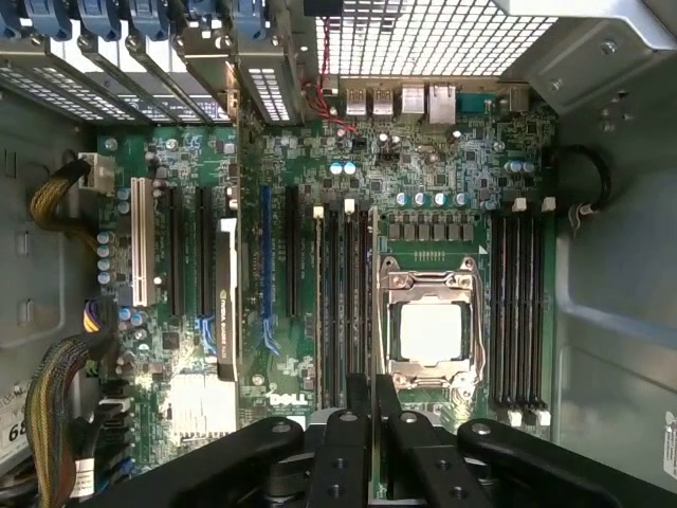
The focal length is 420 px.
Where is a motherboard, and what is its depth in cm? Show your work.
Pixel: (278, 261)
Edges: (102, 294), (553, 270)
Apparent size = √((553 − 102)² + (294 − 270)²) = 452 px
True size ≈ 31.8 cm
Depth = focal length × true size / apparent size = 420 × 31.8 / 452 = 29.5 cm
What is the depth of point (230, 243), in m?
0.222
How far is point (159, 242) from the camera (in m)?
0.287
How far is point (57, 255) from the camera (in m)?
0.255
